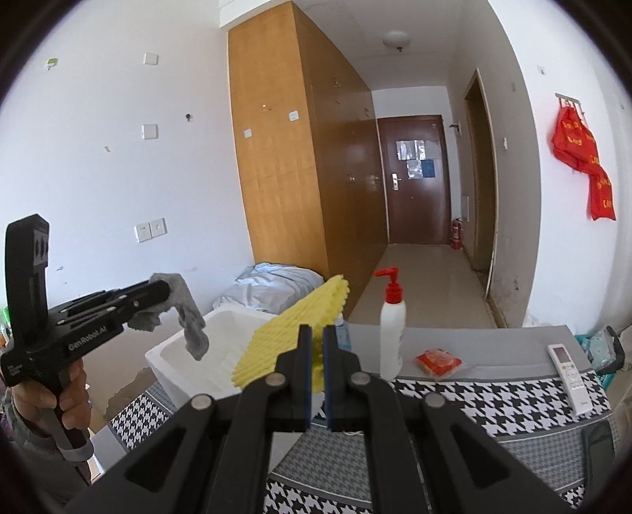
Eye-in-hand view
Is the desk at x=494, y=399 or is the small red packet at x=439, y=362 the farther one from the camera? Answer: the small red packet
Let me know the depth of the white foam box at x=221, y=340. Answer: 0.37 meters
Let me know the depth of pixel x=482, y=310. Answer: 1.68 meters
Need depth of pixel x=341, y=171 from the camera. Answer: 1.74 meters
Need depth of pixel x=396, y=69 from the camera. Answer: 2.20 meters
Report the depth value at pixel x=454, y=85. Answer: 2.06 meters
